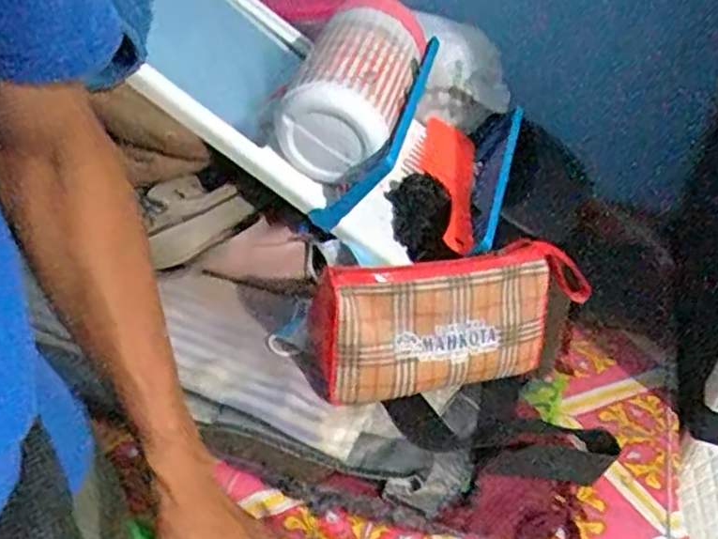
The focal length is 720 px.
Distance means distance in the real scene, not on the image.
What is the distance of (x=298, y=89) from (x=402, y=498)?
1.126ft

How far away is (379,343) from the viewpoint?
56.9 cm

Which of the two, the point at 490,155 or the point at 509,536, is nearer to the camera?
the point at 509,536

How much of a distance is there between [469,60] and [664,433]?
0.446 m

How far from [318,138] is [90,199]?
9.34 inches

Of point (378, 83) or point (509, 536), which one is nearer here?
point (509, 536)

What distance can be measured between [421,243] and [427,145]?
0.513ft

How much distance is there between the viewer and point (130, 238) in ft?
1.453

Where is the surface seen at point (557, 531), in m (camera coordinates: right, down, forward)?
(0.157, 0.206, 0.559)

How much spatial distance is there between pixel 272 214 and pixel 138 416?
29.6 centimetres

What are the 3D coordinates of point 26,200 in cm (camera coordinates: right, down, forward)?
(-18.9, -3.9, 42.2)

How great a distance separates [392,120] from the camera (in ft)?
2.052

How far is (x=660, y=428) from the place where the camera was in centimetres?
65.3

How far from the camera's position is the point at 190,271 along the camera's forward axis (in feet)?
2.383

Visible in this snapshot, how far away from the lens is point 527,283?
1.957 feet

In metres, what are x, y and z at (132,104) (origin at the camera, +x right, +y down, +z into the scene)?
(-0.188, -0.137, 0.613)

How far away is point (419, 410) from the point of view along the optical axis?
594 mm

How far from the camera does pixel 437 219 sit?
0.679 m

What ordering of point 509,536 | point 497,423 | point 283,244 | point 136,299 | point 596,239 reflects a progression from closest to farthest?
1. point 136,299
2. point 509,536
3. point 497,423
4. point 283,244
5. point 596,239

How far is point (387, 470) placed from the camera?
0.574 metres

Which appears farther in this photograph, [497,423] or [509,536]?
[497,423]

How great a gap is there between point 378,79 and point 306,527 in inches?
14.77

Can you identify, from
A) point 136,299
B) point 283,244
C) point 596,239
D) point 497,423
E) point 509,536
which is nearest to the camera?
point 136,299
